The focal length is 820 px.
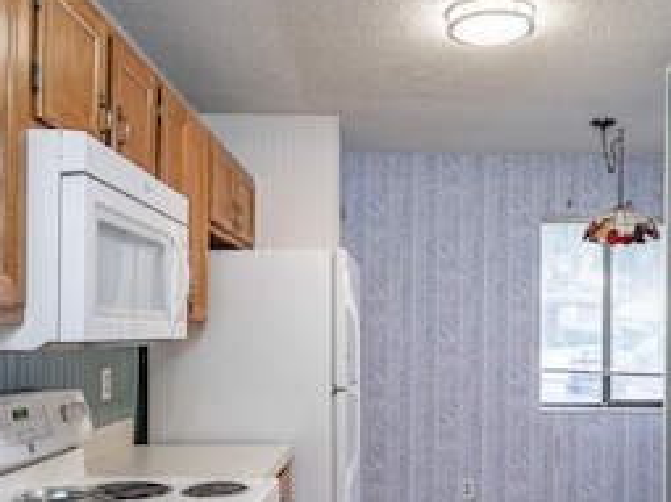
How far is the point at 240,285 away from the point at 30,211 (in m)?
1.58

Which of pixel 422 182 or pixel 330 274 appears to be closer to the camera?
pixel 330 274

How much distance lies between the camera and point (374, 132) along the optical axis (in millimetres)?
4365

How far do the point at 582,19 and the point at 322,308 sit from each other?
1382mm

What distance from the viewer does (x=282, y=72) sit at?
3384mm

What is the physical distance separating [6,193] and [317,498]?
187 centimetres

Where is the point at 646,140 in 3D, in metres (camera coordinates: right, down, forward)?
(1.69, -0.59, 4.38)

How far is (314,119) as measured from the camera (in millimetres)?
4003

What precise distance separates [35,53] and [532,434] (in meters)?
3.74

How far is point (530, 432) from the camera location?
15.5 feet

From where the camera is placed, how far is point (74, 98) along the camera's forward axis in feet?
6.41

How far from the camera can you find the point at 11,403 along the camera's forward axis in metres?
2.18

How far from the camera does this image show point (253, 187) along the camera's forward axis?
3.92m

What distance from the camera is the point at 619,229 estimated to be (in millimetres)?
3719

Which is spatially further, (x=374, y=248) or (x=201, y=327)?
(x=374, y=248)

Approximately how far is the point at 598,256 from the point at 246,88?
2.46 m

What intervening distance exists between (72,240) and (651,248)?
160 inches

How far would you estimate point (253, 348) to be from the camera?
3186 millimetres

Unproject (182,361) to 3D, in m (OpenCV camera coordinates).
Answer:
(-0.58, 0.44, 3.22)

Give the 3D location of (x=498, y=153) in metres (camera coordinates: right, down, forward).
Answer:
(0.97, -0.56, 4.84)
